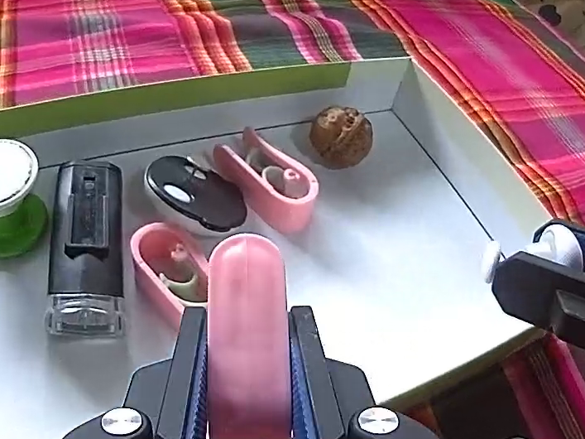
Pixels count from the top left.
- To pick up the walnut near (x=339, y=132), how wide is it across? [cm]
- 2.8 cm
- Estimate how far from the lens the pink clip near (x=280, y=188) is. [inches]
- 8.1 in
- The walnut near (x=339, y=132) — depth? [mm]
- 216 mm
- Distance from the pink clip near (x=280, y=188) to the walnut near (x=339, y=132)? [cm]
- 3.7 cm
